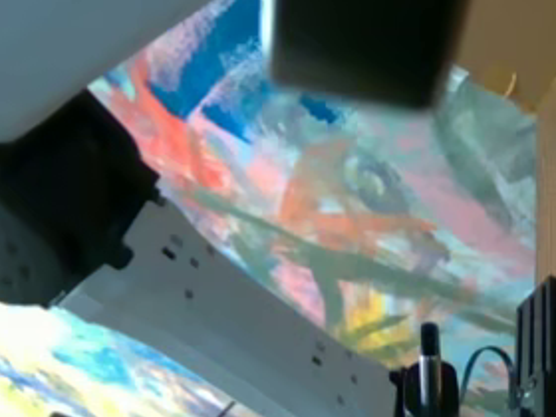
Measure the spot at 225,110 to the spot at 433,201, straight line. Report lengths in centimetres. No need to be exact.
35 centimeters

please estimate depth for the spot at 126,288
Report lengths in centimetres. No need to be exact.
34 centimeters

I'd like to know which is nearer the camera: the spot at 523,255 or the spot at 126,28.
the spot at 126,28

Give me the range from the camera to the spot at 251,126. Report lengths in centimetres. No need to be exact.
103 centimeters

